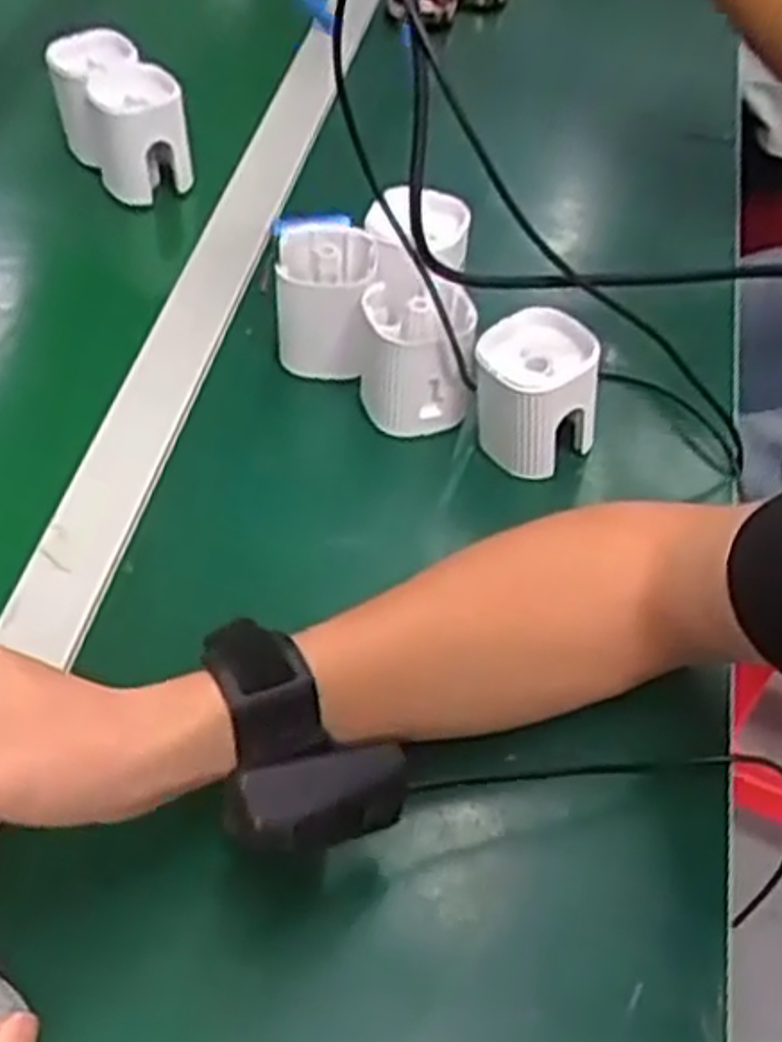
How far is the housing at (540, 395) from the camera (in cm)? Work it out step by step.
Endpoints: (536, 307), (536, 481)
Actual size: about 8.9 cm
Size in the image = 481 - 307 = 174 px
Focal length: about 1110 px
Distance = focal length * actual size / size in the image = 1110 * 8.9 / 174 = 56.8 cm
